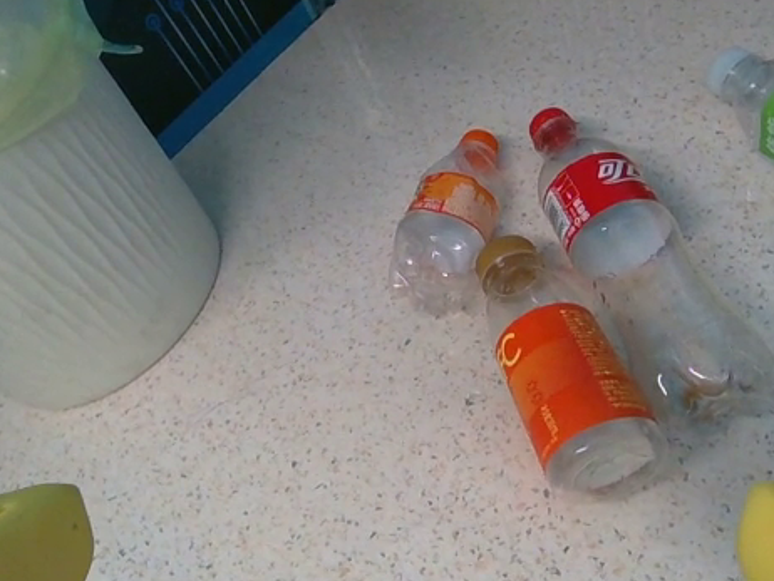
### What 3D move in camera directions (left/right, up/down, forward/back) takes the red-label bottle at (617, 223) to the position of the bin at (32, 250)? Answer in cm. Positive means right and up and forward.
[-34.6, -1.3, 4.1]

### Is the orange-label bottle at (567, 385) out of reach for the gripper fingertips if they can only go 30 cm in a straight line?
No

